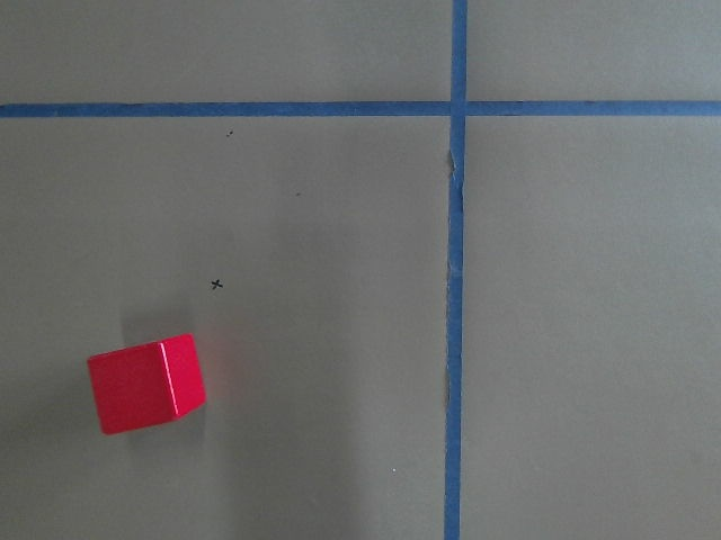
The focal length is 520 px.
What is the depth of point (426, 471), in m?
0.352
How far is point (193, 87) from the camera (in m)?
0.369
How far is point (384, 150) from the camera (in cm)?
35.9
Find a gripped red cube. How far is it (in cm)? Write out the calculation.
Pixel: (147, 385)
Edge pixels: (138, 346), (156, 423)
Apparent size = √((156 - 138)² + (423 - 346)²) = 79 px
True size ≈ 4.8 cm
Distance from the camera = focal length × true size / apparent size = 520 × 4.8 / 79 = 31.6 cm
